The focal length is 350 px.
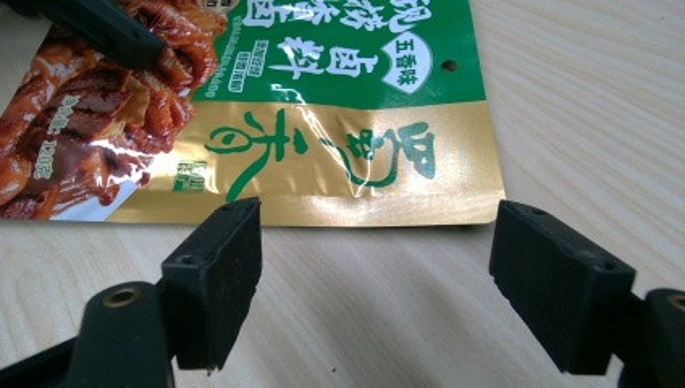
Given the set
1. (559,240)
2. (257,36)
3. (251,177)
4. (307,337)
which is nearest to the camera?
(559,240)

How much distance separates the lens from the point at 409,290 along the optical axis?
128mm

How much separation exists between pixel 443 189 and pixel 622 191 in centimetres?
7.3

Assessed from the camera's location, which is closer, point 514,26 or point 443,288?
point 443,288

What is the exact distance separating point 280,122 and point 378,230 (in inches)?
2.56

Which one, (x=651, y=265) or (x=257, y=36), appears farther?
(x=257, y=36)

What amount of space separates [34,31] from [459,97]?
249 millimetres

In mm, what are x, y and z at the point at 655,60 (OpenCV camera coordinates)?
(158, -67, 176)

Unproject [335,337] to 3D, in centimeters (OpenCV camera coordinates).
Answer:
(-0.2, 5.0, 12.2)

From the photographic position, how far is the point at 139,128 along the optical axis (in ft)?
0.511

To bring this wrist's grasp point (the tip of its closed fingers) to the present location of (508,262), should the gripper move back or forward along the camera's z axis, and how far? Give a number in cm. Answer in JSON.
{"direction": "back", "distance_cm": 2.3}

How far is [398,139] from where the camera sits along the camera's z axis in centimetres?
15.7

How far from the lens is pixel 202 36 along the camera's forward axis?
0.597ft

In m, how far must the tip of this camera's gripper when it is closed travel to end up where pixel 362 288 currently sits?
0.033

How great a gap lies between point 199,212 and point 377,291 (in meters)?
0.078

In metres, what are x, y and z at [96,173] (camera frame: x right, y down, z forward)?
(-0.105, -0.009, 0.149)

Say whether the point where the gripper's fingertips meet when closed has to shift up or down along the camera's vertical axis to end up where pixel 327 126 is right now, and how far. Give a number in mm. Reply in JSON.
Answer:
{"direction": "up", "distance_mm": 36}

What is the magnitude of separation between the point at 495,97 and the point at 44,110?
0.213m

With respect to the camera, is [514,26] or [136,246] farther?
[514,26]

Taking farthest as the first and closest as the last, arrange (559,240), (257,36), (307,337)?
(257,36)
(307,337)
(559,240)

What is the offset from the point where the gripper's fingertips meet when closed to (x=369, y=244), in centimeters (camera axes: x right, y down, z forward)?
(0.2, 1.3, 2.5)

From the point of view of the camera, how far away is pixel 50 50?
0.580 feet

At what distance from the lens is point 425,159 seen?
0.153 meters

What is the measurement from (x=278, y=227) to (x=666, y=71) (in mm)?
202

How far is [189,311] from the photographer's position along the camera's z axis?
0.063m

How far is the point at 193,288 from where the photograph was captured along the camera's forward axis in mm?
62

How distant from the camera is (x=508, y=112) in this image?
0.542ft
